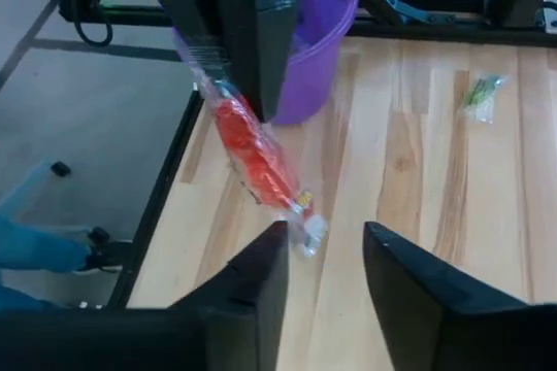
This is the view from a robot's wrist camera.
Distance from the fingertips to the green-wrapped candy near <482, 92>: 34.4 centimeters.
